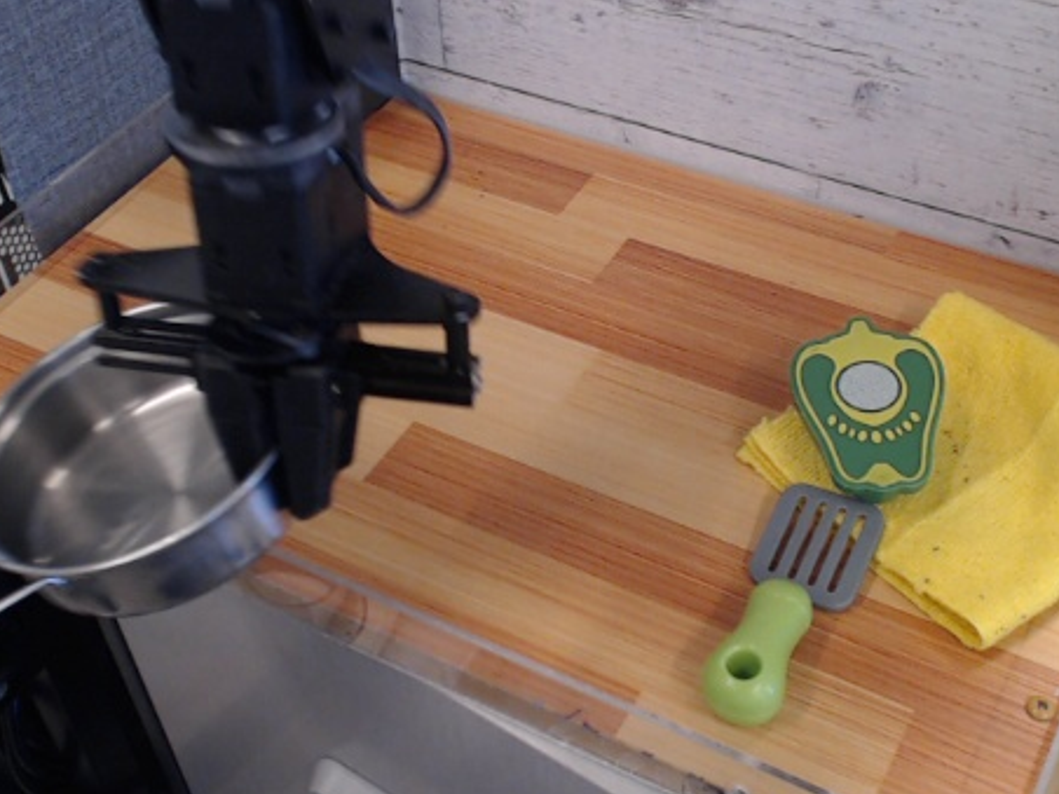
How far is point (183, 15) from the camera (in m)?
0.31
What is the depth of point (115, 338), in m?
0.37
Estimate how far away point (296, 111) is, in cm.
31.8
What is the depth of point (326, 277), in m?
0.35
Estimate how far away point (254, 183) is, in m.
0.33
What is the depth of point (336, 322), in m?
0.35
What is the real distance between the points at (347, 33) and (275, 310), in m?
0.07
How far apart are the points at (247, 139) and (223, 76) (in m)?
0.01
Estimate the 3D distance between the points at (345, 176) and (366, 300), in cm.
3.3
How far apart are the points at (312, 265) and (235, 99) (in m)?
0.04
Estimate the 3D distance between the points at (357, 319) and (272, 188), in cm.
3.9
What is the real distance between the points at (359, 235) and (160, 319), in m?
0.06
